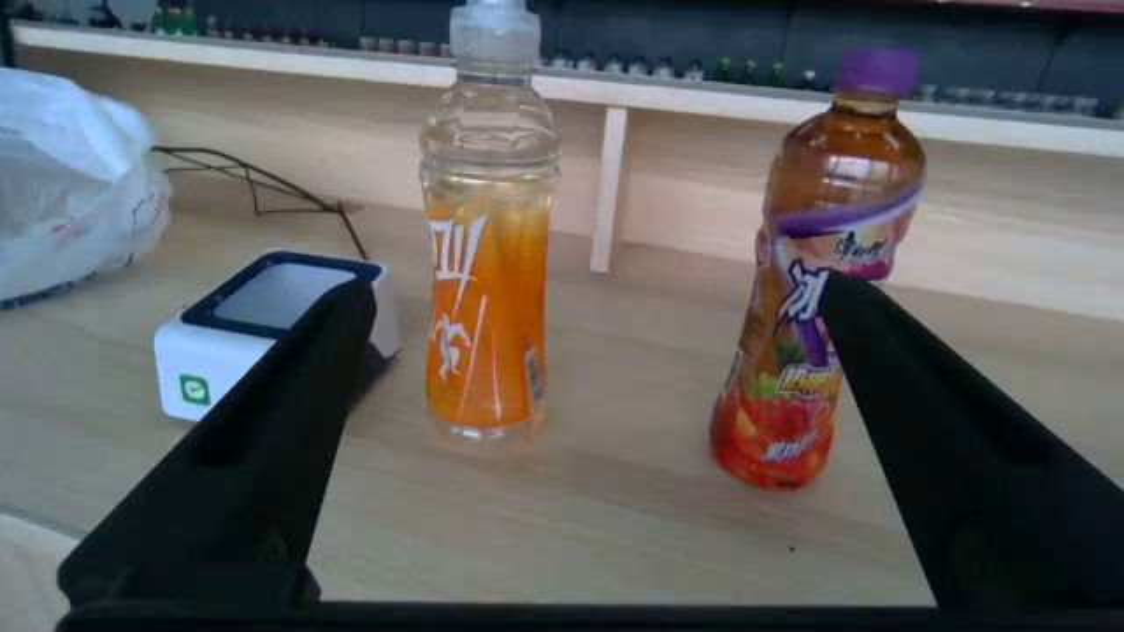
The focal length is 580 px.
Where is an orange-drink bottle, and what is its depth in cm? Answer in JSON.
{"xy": [478, 281], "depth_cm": 28.0}
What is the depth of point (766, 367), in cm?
28.1
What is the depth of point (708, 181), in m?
0.607
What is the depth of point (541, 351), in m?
0.327
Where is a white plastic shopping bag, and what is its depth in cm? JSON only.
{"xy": [71, 178], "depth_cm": 57.8}
